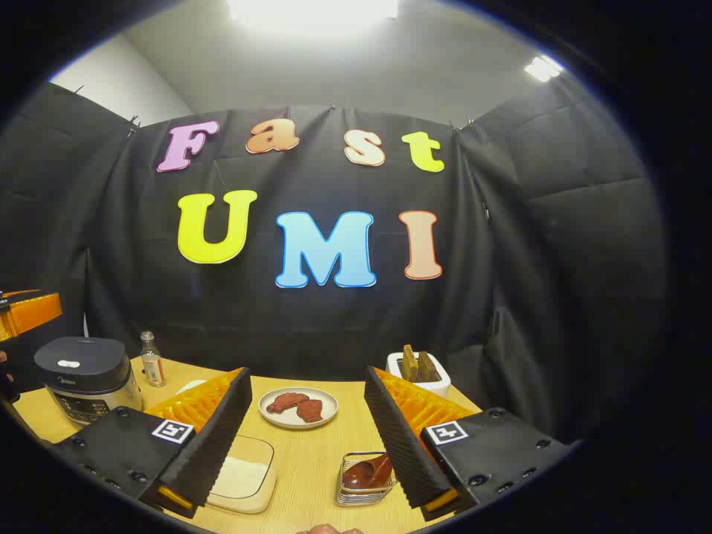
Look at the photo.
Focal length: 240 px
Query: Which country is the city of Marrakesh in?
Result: Morocco
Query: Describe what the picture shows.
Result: A fisheye view shows two black and orange gripper fingers above a light wooden table with a dark cooker, a bottle and several dishes, and colorful letters hang on the black cloth behind it.
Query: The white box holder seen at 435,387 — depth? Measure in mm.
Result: 375
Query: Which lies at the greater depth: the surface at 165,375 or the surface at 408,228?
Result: surface at 408,228
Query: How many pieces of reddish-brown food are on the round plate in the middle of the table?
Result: There are two pieces on the plate.
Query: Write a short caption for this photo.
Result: A gripper reaches over a wooden table set with food and kitchen items in front of a black curtain.
